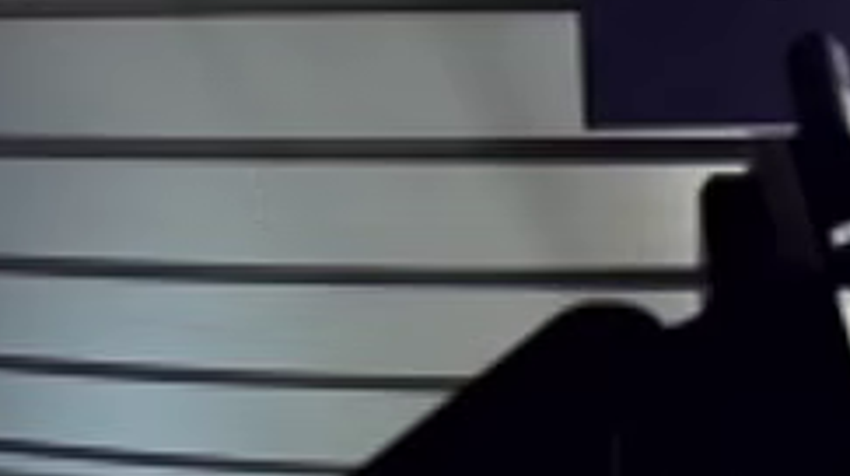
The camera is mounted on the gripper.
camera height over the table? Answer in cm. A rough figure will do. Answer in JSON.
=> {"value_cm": 28}
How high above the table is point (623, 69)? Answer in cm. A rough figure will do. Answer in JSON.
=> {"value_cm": 7}
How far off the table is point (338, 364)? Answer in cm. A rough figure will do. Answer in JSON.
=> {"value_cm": 0}
